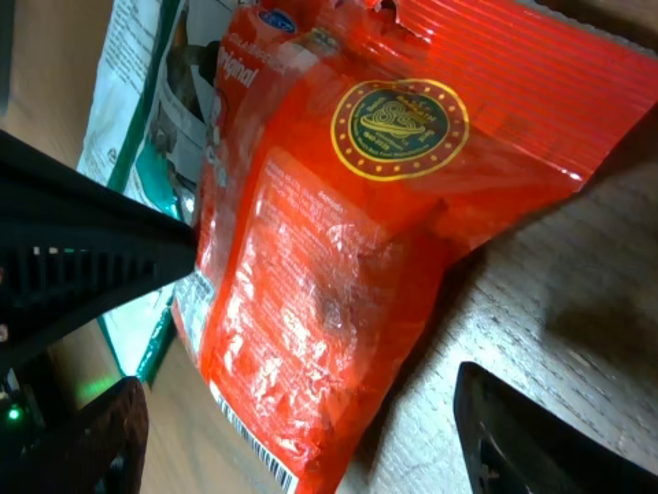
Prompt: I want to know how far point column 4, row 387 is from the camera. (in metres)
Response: 0.389 m

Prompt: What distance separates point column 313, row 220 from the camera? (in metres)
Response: 0.103 m

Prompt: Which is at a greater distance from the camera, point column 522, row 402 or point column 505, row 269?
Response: point column 505, row 269

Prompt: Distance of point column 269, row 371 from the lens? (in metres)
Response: 0.124 m

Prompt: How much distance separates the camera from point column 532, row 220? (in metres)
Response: 0.106 m

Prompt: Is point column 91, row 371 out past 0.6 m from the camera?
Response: no

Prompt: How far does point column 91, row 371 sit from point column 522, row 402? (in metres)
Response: 0.322 m

